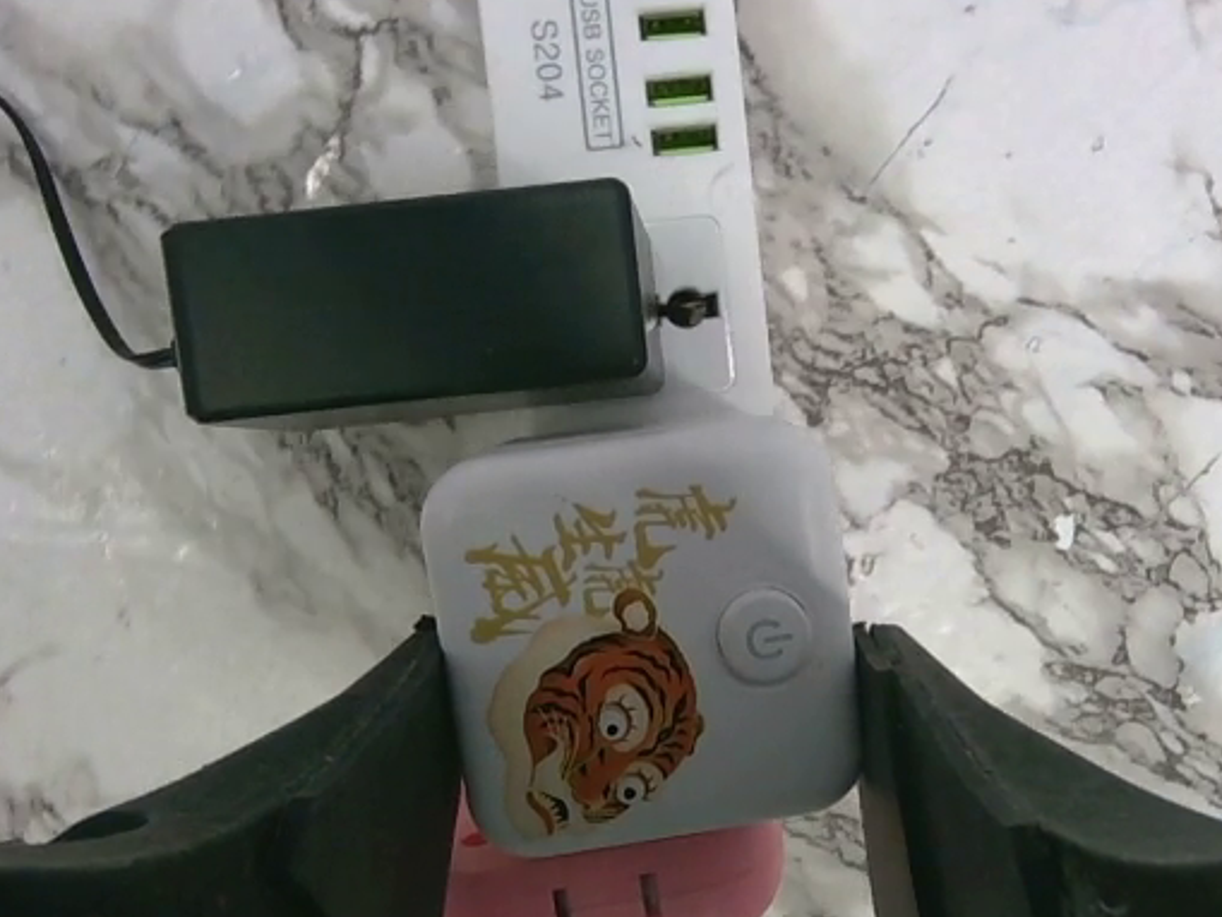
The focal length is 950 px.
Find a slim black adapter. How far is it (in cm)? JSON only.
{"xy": [493, 298], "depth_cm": 13.8}
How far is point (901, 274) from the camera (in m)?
0.221
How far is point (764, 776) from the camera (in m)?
0.128
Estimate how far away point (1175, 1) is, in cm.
22.4
